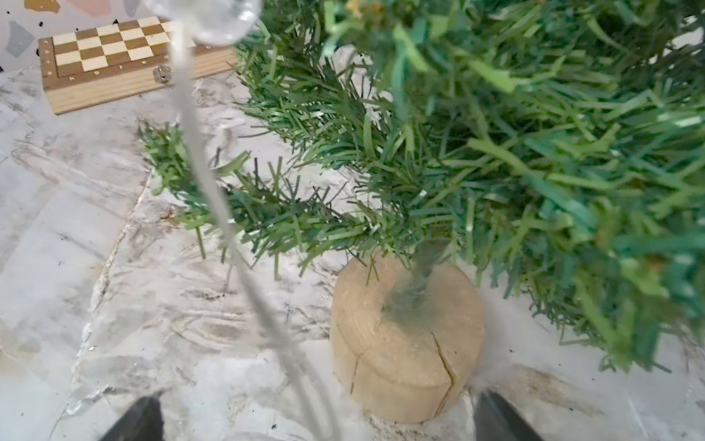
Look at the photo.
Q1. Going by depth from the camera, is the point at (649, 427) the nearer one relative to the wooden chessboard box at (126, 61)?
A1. Yes.

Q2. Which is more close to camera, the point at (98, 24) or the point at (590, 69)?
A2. The point at (590, 69).

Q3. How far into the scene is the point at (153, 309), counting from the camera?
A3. 31.0 cm.

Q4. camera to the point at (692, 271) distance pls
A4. 7.2 cm.

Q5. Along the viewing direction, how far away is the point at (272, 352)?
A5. 29.9 cm.

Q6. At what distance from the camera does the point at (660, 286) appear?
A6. 7.4 cm.

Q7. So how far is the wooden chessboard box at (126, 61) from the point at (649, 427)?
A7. 55.7 cm.

